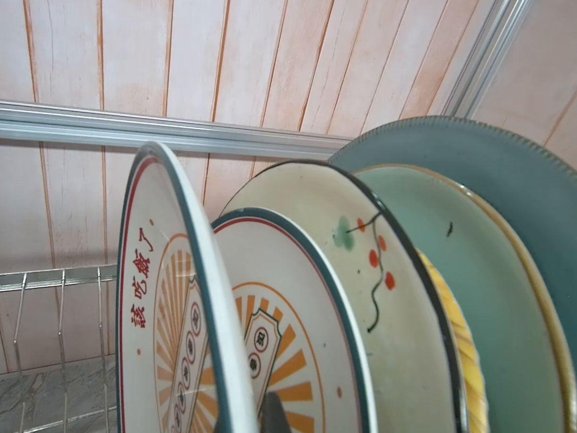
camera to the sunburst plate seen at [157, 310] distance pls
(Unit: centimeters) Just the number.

18.7

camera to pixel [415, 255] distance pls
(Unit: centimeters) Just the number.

11.9

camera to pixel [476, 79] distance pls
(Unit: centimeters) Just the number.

58.4

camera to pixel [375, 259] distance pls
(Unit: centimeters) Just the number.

12.9

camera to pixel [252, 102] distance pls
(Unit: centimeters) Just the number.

46.2

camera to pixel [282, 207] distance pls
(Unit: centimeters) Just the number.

17.4

